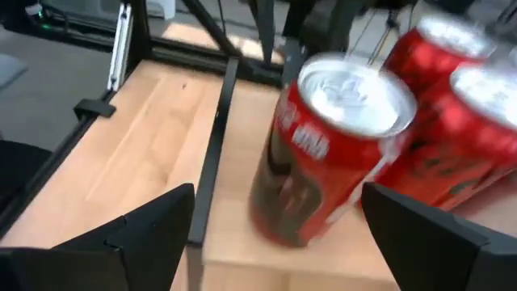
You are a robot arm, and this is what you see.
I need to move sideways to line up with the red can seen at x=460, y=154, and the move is 102 millimetres right.
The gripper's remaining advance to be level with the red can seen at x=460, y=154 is 36 millimetres.
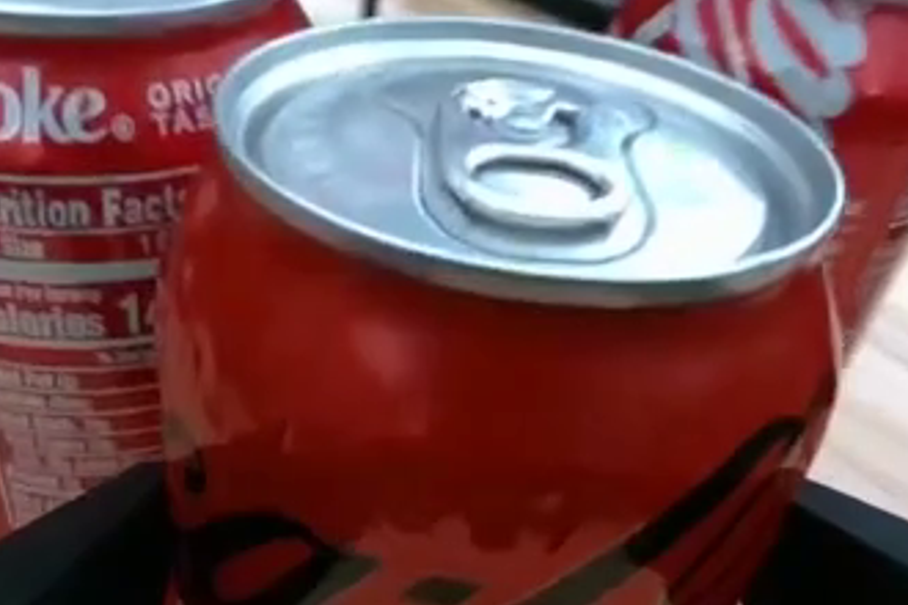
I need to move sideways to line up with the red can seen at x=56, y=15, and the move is 48 millimetres left.
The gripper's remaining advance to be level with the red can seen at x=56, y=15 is 13 millimetres.
